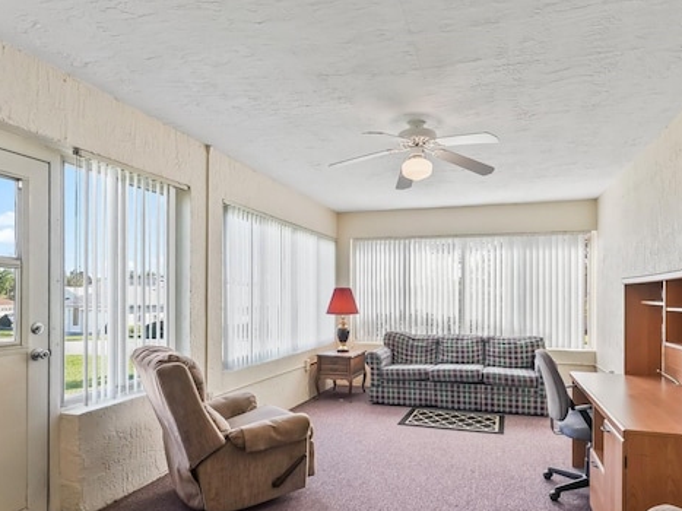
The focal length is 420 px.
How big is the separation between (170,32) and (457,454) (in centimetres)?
335

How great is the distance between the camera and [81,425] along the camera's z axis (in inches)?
101

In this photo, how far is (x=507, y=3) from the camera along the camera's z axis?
175 centimetres

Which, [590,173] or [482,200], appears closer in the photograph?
[590,173]

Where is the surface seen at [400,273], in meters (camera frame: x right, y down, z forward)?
(0.87, 0.27, 5.93)

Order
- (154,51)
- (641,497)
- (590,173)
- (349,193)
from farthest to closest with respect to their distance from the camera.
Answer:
(349,193), (590,173), (154,51), (641,497)

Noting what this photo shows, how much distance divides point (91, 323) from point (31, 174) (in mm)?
903

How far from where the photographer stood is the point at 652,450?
153 centimetres

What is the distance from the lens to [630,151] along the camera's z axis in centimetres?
331

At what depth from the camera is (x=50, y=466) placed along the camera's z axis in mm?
2532

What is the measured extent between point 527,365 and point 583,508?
8.31ft

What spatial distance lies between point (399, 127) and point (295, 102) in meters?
0.74

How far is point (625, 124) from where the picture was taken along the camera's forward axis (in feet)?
9.29

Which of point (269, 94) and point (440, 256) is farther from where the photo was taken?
point (440, 256)

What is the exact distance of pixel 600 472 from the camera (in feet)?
6.55

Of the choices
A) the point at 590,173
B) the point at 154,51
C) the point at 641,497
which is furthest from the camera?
the point at 590,173

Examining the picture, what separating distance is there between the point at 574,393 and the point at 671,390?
3.04 feet

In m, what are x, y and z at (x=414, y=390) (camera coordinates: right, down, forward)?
(0.88, 1.62, 4.88)

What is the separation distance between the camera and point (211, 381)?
3568 mm

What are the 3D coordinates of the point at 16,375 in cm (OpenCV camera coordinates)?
(-170, 65, 242)

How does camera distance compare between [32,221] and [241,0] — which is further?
[32,221]

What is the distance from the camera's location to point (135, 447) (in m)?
2.91

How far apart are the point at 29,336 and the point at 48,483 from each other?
33.6 inches
